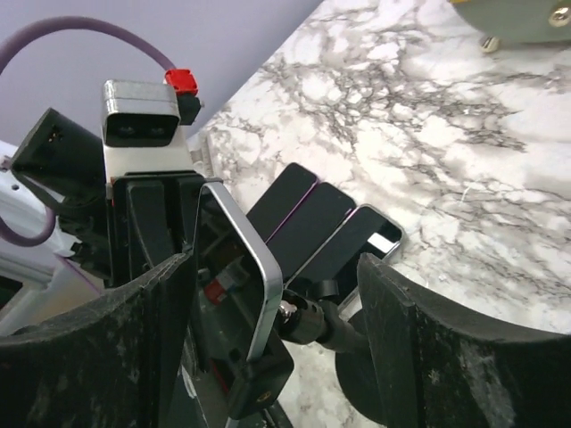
**Which way must you shift to be aligned with the phone located at x=296, y=182: left or right?**
Confirmed: right.

**Tell me whether the jaws would still fall short of the phone located at x=296, y=182 once pushed 22 centimeters along their axis. True or false?**
true

